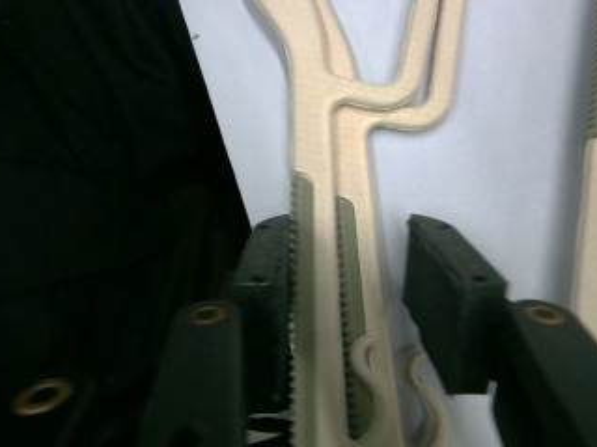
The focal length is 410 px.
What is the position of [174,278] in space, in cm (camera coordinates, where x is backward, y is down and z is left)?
(-19.5, 2.6, 5.9)

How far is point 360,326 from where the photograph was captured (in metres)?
0.102

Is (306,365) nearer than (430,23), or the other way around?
(306,365)

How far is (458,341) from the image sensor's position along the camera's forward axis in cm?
6.9

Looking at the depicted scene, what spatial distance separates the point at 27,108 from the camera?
192 mm

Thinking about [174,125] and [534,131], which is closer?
[534,131]

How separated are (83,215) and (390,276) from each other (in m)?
0.149

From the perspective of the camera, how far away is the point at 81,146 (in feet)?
0.663

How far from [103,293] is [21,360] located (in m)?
0.040

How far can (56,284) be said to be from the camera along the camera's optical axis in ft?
0.570

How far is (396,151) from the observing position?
11.3cm

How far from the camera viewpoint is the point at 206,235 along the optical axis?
20.2 cm

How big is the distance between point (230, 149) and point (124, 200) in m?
0.111

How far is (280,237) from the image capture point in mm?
87

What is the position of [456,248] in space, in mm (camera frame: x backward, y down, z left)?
(-78, 5, -31)

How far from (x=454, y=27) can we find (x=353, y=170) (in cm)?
5.3

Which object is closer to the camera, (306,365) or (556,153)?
(306,365)
